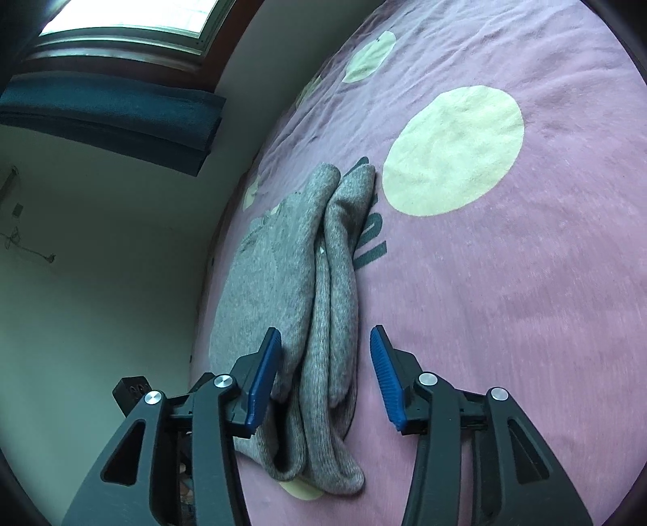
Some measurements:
More than 100 millimeters between the camera and the grey sweater at pixel [307, 283]? Reply YES or NO. Answer: YES
Please estimate how far the bed cover at pixel [506, 304] lies from pixel [313, 415]. (in mm) Answer: 102 millimeters
How far off is the bed cover at pixel [506, 304] from whoever took this picture, in mm? Answer: 78 millimeters
From the camera, how far is pixel [313, 415], in mm? Answer: 111 millimeters
How far is the grey sweater at pixel [307, 283] away from pixel [194, 297], in mm? Answer: 1083 millimeters
